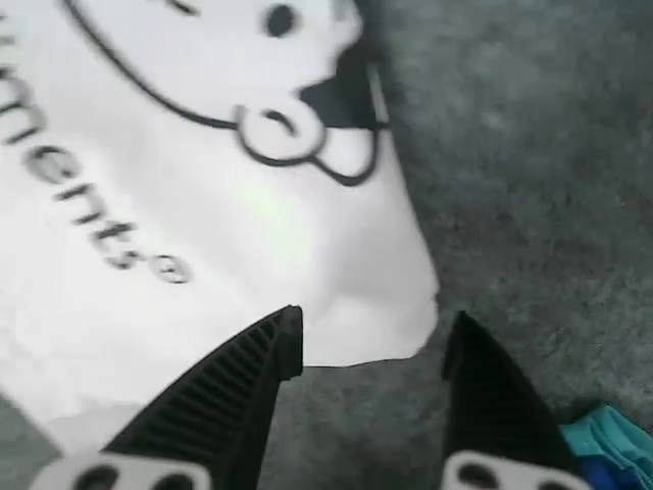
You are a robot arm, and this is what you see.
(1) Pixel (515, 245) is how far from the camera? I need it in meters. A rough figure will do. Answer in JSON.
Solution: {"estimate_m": 0.18}
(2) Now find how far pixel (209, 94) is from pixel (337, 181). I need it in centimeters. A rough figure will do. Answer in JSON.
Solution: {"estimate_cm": 5}
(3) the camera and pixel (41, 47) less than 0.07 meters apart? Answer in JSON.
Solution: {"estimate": false}
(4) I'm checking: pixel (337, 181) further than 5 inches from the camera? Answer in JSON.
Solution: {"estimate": true}
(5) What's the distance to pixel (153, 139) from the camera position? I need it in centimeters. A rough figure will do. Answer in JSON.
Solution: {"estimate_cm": 16}
